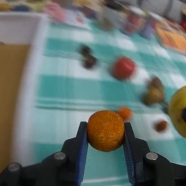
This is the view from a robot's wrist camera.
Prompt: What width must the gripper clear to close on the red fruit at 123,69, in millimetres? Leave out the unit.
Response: 62

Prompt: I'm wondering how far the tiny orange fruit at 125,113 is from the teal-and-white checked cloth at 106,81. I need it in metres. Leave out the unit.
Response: 0.113

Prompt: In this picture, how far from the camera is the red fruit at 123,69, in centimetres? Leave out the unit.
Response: 40.2

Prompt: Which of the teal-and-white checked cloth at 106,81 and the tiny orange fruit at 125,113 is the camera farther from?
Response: teal-and-white checked cloth

